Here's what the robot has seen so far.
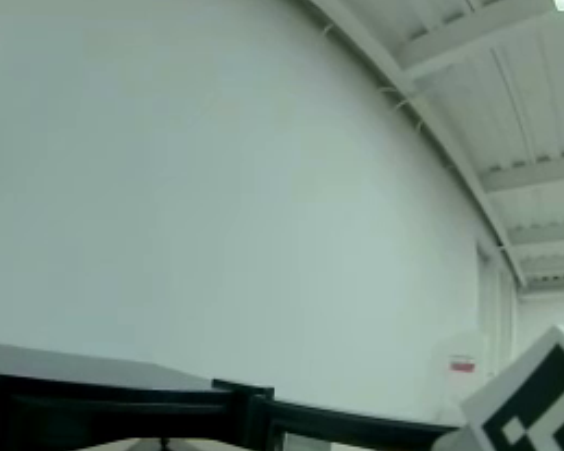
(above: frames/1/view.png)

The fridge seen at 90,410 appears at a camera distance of 30.2 centimeters.
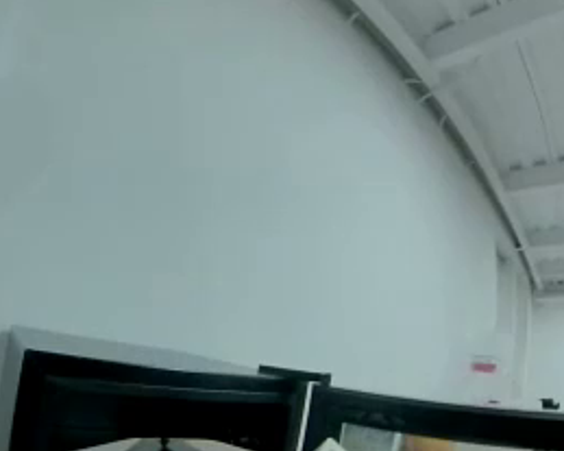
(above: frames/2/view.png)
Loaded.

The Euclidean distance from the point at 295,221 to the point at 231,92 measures 43.7 centimeters.
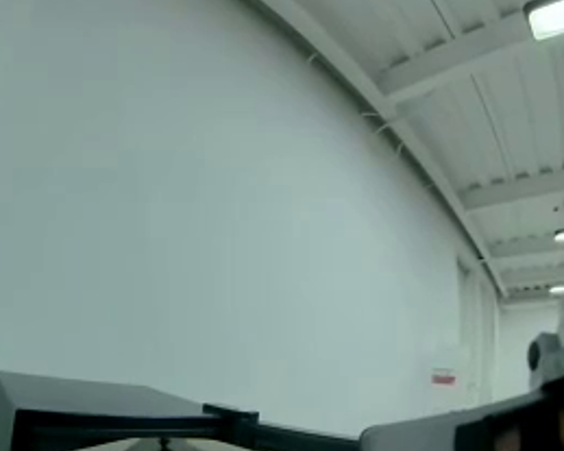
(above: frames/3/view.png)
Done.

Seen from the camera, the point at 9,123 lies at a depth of 60.7 centimeters.
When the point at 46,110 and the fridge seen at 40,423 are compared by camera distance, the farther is the point at 46,110.
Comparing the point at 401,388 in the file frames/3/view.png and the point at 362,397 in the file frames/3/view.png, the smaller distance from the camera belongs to the point at 362,397 in the file frames/3/view.png.
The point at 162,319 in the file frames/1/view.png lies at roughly 75.4 centimeters from the camera.
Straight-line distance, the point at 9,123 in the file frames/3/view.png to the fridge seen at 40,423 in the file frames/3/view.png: 71.4 centimeters.
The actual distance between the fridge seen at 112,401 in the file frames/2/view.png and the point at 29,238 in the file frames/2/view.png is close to 40.2 centimeters.
